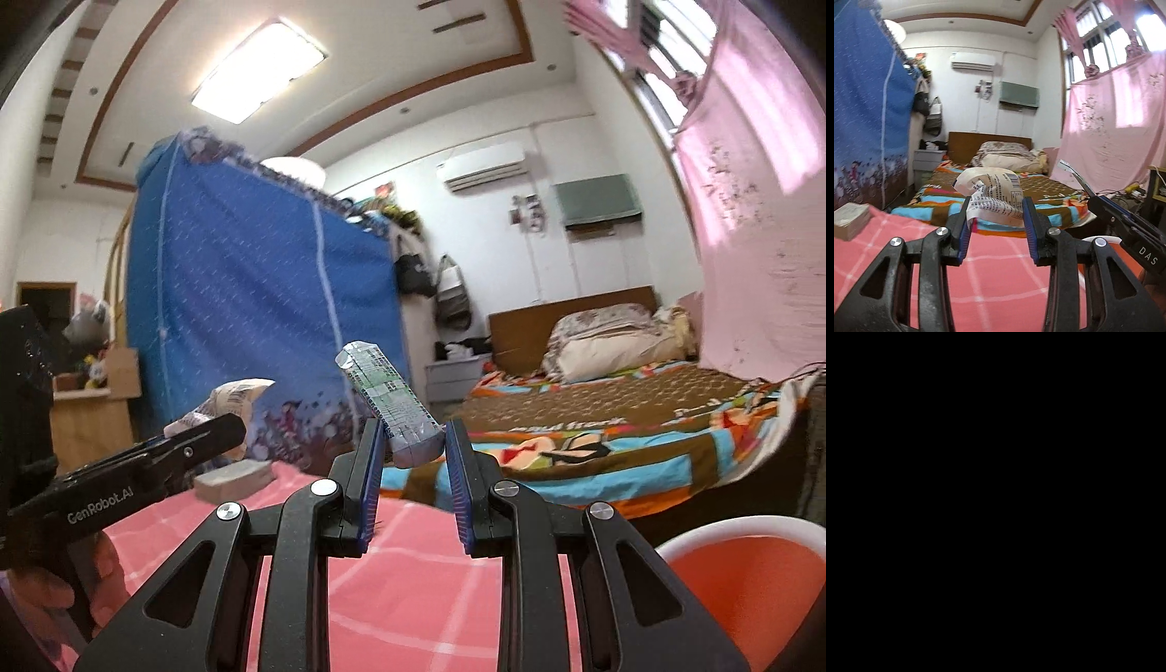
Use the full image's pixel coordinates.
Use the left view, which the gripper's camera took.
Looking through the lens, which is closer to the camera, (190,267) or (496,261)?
(190,267)

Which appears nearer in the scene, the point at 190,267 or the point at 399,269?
the point at 190,267

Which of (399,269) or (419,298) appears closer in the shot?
(399,269)

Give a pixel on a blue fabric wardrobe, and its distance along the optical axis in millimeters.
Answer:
(247, 320), 961 millimeters

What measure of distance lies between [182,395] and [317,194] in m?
1.136

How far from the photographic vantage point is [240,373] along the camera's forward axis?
0.905 m

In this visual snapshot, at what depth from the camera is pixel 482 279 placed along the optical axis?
8.380ft

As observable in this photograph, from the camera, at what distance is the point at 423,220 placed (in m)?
2.769

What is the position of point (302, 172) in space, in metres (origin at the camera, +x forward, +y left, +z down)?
(1.341, 0.526, -0.855)

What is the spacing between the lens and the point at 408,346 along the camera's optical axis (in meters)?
2.106

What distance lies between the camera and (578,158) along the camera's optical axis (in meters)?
2.110

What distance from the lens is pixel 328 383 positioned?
49.12 inches

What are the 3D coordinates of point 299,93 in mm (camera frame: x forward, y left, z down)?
(2156, 1035, -2365)

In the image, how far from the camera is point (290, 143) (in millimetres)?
2820

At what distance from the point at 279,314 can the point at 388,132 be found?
2.798m

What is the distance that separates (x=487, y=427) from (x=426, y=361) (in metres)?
1.266

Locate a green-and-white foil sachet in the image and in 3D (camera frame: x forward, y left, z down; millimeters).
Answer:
(390, 401), at (125, 7, 22)

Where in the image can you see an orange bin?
[743,583]

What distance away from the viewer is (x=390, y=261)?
6.520 feet

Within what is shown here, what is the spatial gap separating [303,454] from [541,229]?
233.5 cm
